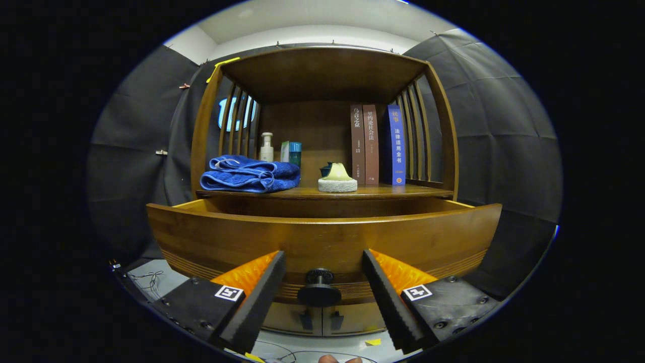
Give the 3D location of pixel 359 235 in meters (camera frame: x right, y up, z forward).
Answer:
(0.030, -0.050, 0.145)

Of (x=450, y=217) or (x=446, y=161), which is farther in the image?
(x=446, y=161)

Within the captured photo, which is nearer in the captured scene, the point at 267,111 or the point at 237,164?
the point at 237,164

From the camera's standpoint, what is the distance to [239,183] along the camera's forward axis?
0.853 feet

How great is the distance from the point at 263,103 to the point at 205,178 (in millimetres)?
479

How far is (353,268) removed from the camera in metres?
0.15

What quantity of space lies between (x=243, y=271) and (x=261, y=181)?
17.8cm

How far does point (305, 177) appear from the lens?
613 mm

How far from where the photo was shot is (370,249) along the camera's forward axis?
0.478ft

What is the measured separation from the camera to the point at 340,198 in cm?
26.4

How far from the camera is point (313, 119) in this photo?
1.926 feet

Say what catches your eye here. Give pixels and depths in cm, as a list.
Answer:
- round dark drawer knob (319, 289): 10.3 cm
- wide brown wooden drawer (322, 237): 14.4 cm
- blue book (396, 145): 41.8 cm
- folded blue towel (249, 174): 27.2 cm
- small white pump bottle (266, 147): 48.8 cm

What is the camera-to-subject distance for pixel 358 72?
0.35 metres

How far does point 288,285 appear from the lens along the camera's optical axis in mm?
146

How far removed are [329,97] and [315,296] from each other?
66.2 cm

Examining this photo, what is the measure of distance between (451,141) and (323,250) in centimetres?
32.9

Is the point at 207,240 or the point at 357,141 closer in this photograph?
the point at 207,240

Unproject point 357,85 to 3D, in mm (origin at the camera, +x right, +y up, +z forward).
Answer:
(102, 390, 439)
